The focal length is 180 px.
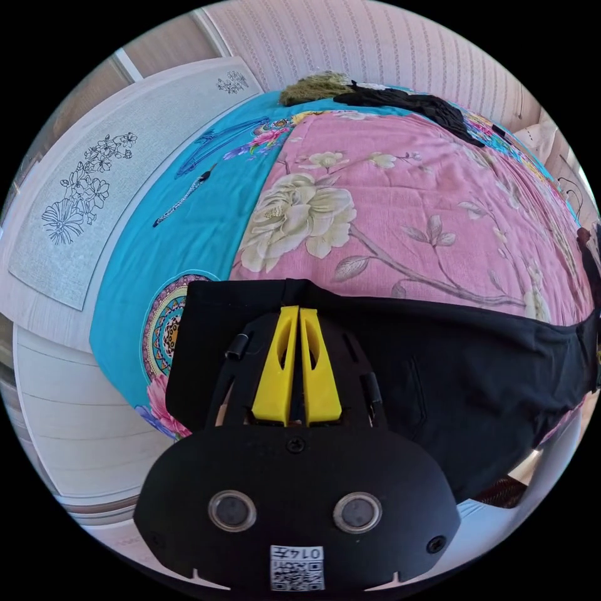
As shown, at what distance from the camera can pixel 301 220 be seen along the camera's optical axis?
0.222m

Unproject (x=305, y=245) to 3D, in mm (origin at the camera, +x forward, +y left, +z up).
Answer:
(204, -4, 73)

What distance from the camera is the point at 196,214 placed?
0.314m

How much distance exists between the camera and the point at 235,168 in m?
0.345

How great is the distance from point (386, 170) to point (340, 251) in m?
0.198

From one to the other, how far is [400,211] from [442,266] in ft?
0.311

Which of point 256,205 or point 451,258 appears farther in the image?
point 256,205

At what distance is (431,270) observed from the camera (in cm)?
16.1

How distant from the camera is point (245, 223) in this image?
0.263 meters

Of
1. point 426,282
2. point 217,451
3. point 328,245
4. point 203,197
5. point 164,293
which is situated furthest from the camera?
point 203,197

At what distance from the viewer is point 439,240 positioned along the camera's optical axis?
0.170 m

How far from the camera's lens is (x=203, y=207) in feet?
1.037

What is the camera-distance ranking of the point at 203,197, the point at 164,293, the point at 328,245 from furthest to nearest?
the point at 203,197, the point at 164,293, the point at 328,245

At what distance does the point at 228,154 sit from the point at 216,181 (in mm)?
155

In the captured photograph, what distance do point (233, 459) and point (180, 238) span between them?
1.276 ft

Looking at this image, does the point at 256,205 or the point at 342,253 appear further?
the point at 256,205

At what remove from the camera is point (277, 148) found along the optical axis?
33.0 centimetres

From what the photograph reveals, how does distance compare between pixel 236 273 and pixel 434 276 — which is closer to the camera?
pixel 434 276

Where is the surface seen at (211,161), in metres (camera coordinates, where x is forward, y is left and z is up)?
(0.399, 0.285, 0.457)

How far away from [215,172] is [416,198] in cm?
48.6

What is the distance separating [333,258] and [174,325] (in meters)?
0.247

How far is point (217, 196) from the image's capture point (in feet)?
1.040

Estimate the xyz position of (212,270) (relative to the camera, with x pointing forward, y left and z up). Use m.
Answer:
(0.244, 0.136, 0.056)
